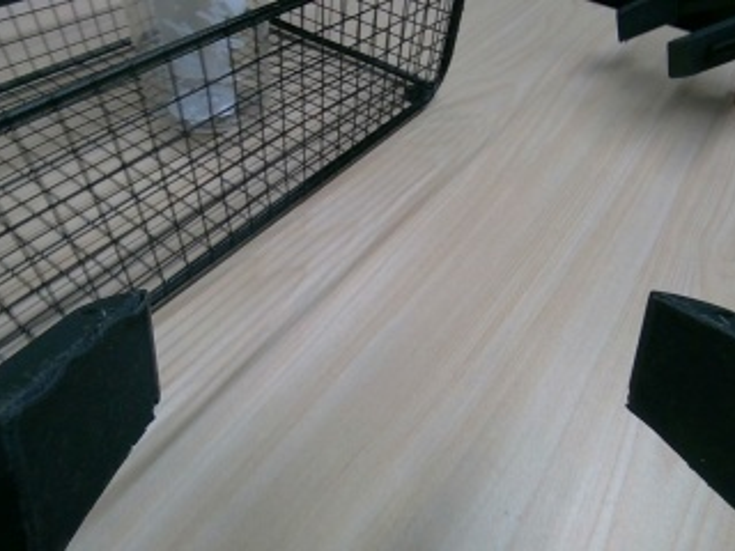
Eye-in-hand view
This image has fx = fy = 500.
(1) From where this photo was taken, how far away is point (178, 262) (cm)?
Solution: About 23.3 cm from the camera.
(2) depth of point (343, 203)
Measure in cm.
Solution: 27.4 cm from the camera.
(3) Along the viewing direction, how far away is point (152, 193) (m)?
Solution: Maybe 0.263 m.
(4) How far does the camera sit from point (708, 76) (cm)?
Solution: It's about 40.9 cm away.
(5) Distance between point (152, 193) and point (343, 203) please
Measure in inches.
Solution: About 4.0 in.
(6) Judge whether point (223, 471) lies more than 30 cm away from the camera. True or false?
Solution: False
